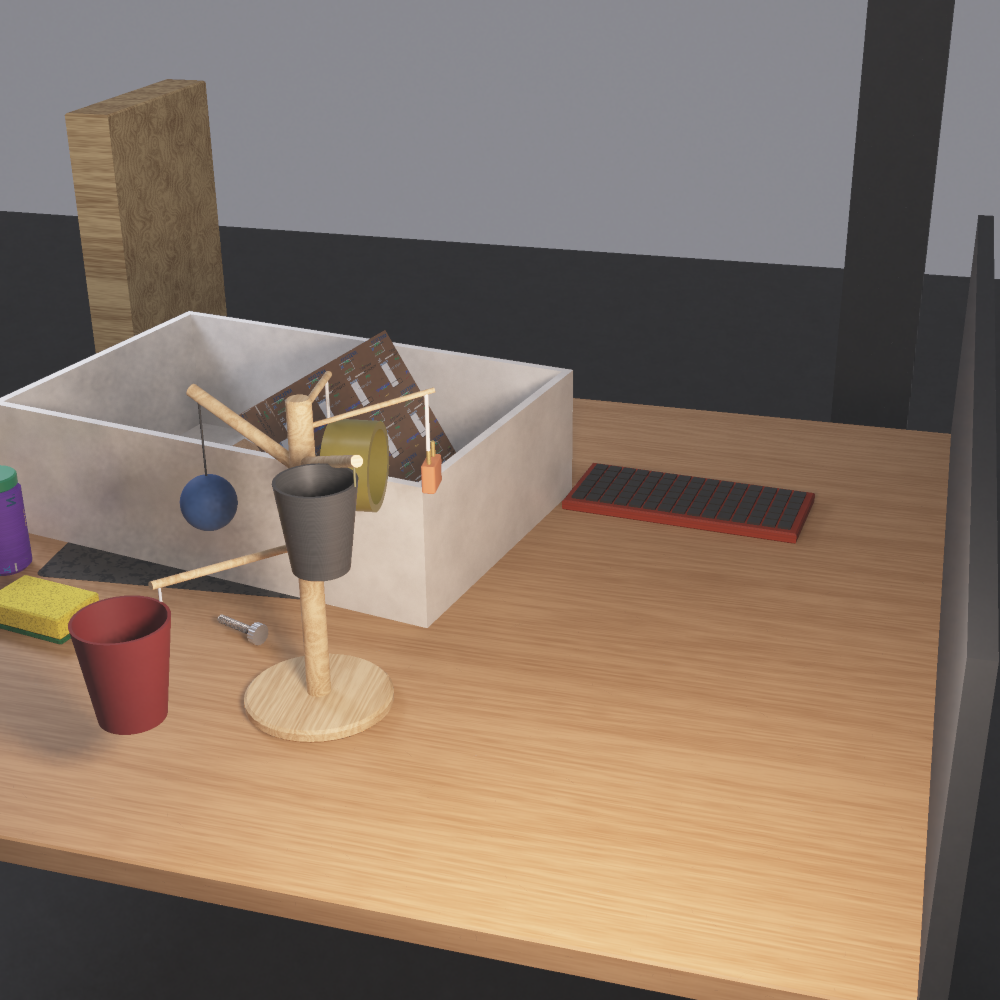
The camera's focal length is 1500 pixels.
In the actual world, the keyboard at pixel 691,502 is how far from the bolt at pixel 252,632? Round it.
about 0.6 meters
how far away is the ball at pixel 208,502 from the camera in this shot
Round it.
about 1.5 meters
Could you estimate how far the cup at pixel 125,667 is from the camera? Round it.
about 1.3 meters
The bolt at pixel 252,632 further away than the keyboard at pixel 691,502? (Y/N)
N
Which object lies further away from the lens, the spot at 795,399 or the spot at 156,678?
the spot at 795,399
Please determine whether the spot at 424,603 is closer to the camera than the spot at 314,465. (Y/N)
N
